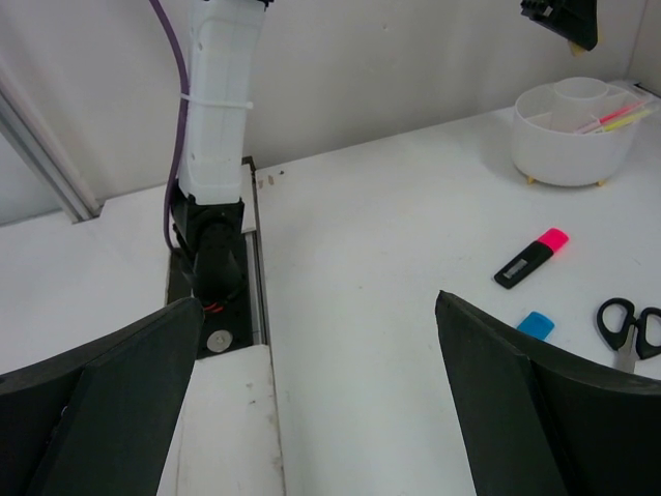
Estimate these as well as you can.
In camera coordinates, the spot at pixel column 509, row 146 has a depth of 65.4 cm.
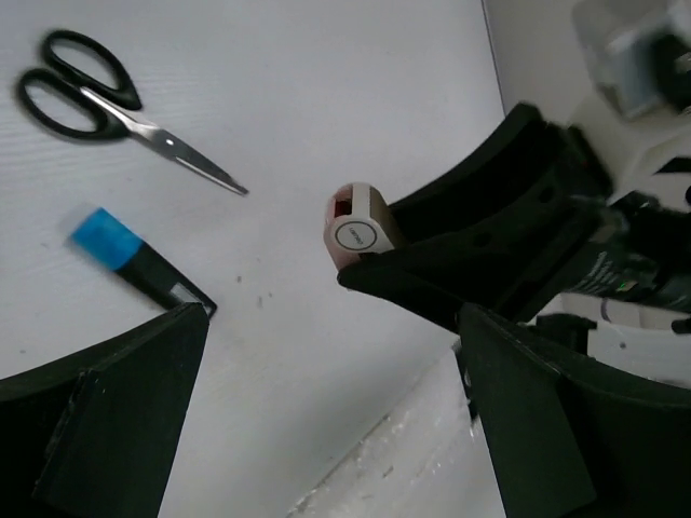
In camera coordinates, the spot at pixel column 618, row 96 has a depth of 15.9 cm.
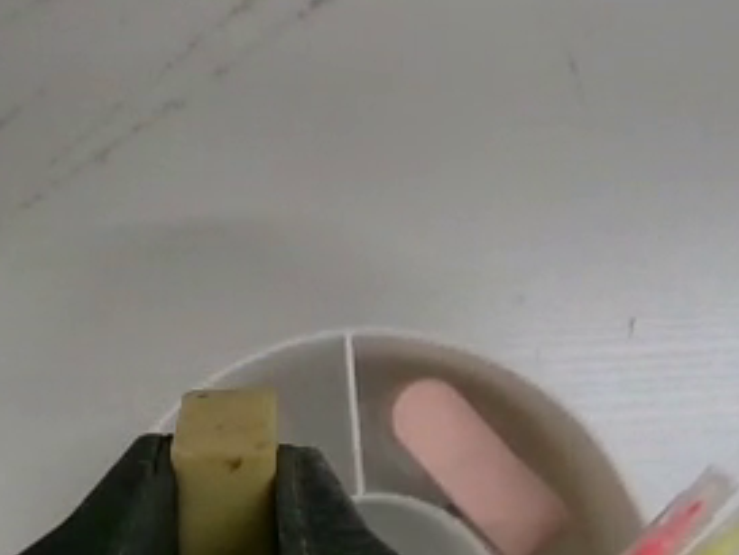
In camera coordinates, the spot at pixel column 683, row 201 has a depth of 38.9 cm.
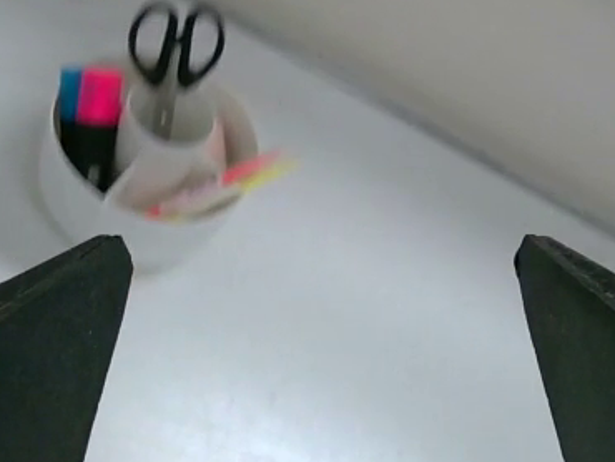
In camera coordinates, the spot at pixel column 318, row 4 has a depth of 67.4 cm.
